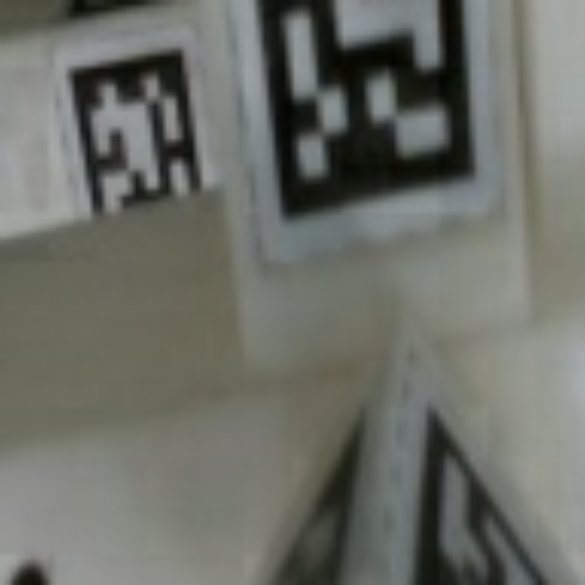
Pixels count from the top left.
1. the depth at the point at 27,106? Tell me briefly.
Looks like 0.188 meters.
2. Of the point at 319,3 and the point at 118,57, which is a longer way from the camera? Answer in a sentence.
The point at 118,57 is deeper.
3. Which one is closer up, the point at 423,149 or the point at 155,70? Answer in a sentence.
The point at 423,149 sits closer.
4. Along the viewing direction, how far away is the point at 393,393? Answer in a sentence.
That's 0.098 meters.
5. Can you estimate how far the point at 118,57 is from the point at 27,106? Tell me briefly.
0.018 meters
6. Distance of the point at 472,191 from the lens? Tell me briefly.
Close to 0.105 meters.
